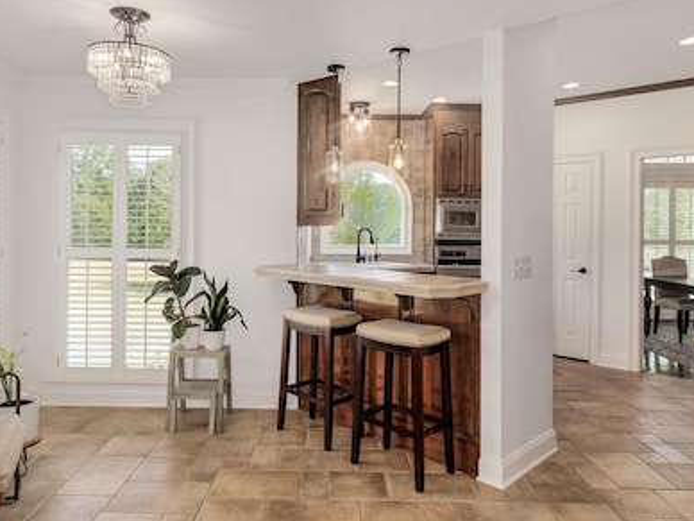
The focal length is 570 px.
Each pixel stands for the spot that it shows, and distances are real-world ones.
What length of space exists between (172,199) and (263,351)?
1.37 meters

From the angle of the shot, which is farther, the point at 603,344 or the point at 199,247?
the point at 603,344

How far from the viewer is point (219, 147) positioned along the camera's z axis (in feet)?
14.4

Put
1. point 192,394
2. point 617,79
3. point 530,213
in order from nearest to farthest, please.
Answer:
1. point 530,213
2. point 192,394
3. point 617,79

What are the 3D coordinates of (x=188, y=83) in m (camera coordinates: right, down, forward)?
(-1.22, -1.36, 4.32)

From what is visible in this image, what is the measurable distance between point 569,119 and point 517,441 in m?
3.78

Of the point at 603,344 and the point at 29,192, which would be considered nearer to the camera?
the point at 29,192

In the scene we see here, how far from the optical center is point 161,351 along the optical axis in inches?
172

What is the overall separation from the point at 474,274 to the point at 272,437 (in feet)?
5.75

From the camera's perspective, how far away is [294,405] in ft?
14.6

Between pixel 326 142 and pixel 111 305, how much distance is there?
6.76ft

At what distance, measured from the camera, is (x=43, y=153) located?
4293 millimetres

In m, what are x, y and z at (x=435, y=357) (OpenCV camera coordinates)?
(0.54, 0.58, 3.48)

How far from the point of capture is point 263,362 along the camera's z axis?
445 cm

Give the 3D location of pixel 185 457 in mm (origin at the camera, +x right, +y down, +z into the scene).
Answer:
(-984, 1190, 3463)

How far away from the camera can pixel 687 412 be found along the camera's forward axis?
437 cm

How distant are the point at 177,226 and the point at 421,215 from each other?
300 centimetres

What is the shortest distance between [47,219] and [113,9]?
2052 mm

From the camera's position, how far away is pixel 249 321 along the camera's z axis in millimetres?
4437

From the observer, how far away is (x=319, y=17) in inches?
119

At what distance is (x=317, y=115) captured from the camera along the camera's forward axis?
13.9ft

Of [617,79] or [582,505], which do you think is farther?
[617,79]

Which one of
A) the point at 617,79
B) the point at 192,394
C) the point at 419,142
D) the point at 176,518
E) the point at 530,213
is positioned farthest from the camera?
the point at 419,142
